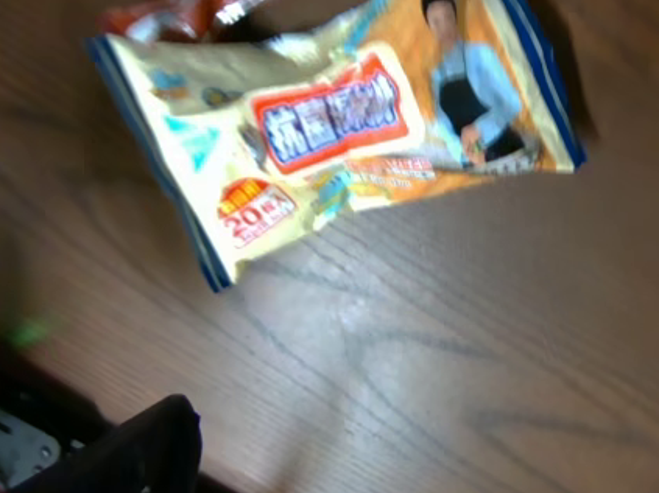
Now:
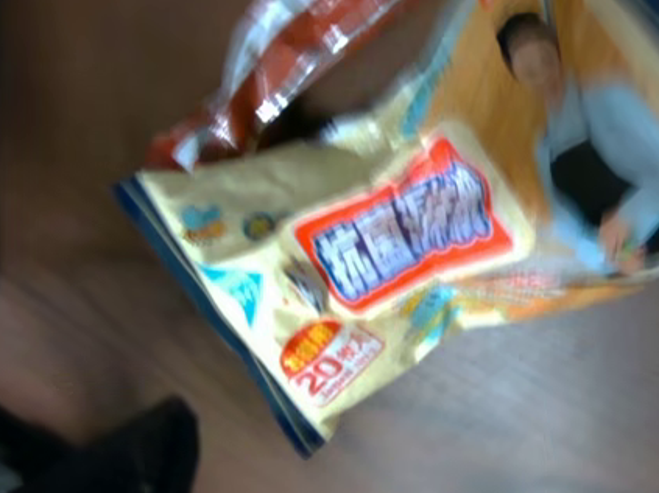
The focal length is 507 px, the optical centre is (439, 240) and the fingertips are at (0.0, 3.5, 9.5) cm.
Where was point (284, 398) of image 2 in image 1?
[205, 241]
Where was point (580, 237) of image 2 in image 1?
[450, 136]
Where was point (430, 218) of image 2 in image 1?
[352, 111]
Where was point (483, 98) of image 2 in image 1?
[405, 35]
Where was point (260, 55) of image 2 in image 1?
out of view
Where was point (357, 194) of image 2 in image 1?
[303, 85]
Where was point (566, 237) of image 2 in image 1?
[442, 134]
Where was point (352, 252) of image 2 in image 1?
[290, 129]
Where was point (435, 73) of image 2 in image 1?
[374, 12]
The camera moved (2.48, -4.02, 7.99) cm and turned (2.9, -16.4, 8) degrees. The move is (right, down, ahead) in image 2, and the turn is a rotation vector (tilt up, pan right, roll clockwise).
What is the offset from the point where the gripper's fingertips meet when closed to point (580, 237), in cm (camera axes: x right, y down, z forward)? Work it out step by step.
In image 1: (450, 136)
Lens distortion: small
Without the rotation = (450, 136) rotated by (-2.9, 16.4, -8) degrees = (585, 148)
Disparity in y = 148 - 237 = -89 px
Pixels from centre = 148 - 240 = -92 px
Depth = (focal length * move down - pixels from centre * move ahead) / disparity = (507 * (-4.02) - (-92) * 7.99) / (-89) = (-2038.14 - (-735.08)) / (-89) = -1303.06 / (-89) = 14.6 cm
Right of the camera = (x - centre x) * depth / focal length = (580 - 439) * 14.6 / 507 = 4.1 cm
Down from the camera = (y - centre y) * depth / focal length = (237 - 240) * 14.6 / 507 = -0.1 cm
Offset = (right, down, depth) - fingertips = (4.1, -0.1, 14.6) - (0.0, 3.5, 9.5) = (4.1, -3.6, 5.1) cm
Would closing now pinch that exact spot? no
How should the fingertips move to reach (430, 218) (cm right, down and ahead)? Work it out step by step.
In image 1: (352, 111)
Lens distortion: small
Without the rotation = (352, 111) rotated by (-2.9, 16.4, -8) degrees = (483, 142)
Disparity in y = 142 - 218 = -76 px
Pixels from centre = 142 - 240 = -98 px
Depth = (focal length * move down - pixels from centre * move ahead) / disparity = (507 * (-4.02) - (-98) * 7.99) / (-76) = (-2038.14 - (-783.02)) / (-76) = -1255.12 / (-76) = 16.5 cm
Right of the camera = (x - centre x) * depth / focal length = (430 - 439) * 16.5 / 507 = -0.3 cm
Down from the camera = (y - centre y) * depth / focal length = (218 - 240) * 16.5 / 507 = -0.7 cm
Offset = (right, down, depth) - fingertips = (-0.3, -0.7, 16.5) - (0.0, 3.5, 9.5) = (-0.3, -4.2, 7.0) cm
Would closing now pinch that exact spot? no
